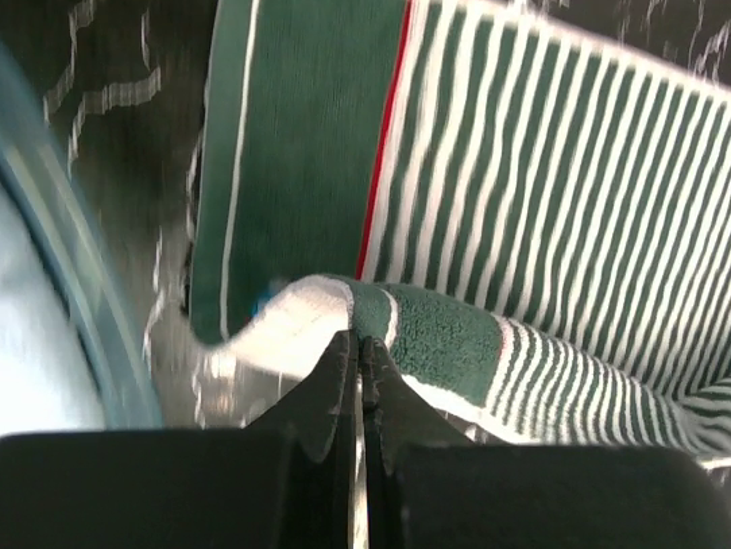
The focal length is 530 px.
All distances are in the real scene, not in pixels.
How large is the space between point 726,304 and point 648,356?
0.09 metres

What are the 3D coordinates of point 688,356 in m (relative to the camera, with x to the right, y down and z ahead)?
(0.274, 0.070, 0.441)

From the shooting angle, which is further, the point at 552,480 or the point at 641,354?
the point at 641,354

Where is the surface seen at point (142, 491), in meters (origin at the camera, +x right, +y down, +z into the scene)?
(-0.013, 0.013, 0.032)

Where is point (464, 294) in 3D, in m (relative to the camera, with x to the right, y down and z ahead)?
(0.061, 0.013, 0.324)

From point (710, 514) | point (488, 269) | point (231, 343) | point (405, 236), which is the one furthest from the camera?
point (488, 269)

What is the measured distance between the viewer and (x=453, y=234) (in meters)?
0.31

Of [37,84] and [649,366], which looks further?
[649,366]

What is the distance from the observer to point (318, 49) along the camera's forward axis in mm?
245

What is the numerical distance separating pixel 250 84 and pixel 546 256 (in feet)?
0.69

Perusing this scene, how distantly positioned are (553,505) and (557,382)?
0.34 m

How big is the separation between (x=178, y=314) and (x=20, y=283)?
76 millimetres

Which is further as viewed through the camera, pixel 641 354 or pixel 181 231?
pixel 641 354

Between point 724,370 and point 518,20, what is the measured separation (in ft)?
1.25

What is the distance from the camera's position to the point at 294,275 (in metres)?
0.28

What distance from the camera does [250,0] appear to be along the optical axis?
22.8 centimetres

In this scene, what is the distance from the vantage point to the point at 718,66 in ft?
1.16

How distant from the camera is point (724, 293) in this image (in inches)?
17.06

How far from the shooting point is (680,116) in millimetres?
352

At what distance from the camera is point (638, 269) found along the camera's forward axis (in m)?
0.38

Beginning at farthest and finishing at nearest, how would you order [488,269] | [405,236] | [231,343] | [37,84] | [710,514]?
[488,269] → [405,236] → [231,343] → [37,84] → [710,514]

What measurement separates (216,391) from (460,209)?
0.17 m

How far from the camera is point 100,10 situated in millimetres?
208
